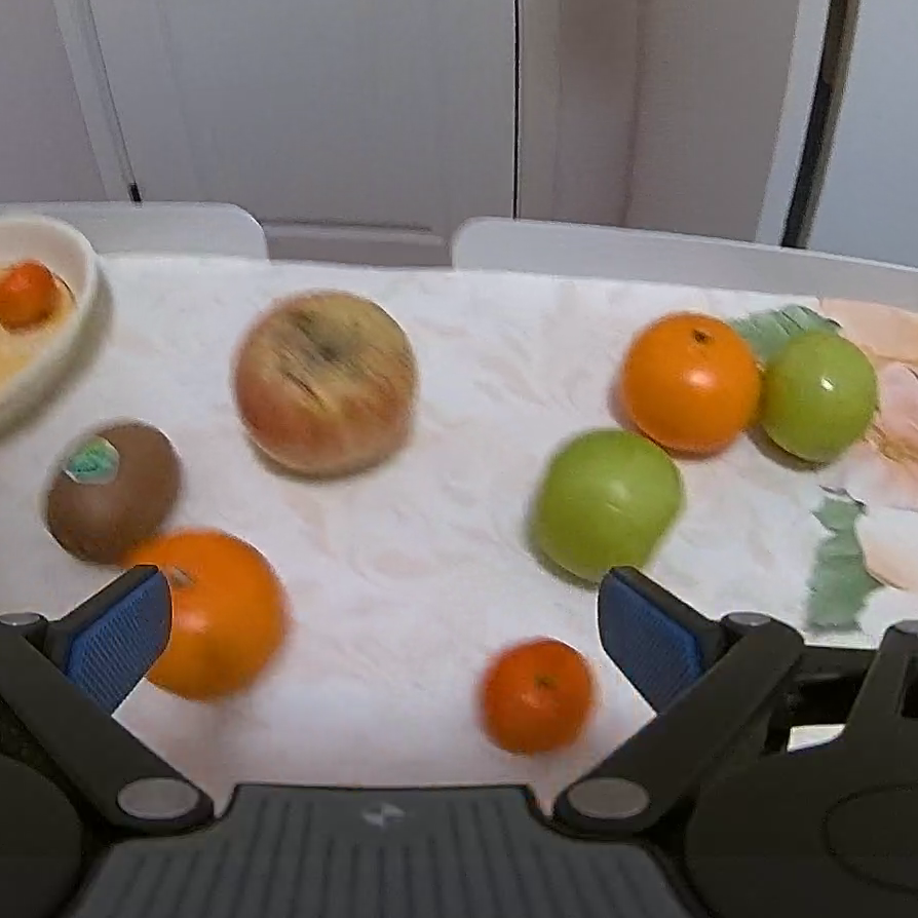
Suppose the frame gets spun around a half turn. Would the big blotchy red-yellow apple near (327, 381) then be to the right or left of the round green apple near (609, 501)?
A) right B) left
A)

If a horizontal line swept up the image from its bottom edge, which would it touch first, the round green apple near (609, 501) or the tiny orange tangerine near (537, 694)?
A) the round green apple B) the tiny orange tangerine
B)

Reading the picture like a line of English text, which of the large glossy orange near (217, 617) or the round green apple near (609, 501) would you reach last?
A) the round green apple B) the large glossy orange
A)

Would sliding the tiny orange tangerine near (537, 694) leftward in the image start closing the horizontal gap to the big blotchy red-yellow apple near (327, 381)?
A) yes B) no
A)

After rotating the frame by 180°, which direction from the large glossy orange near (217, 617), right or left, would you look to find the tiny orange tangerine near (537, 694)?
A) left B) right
A)

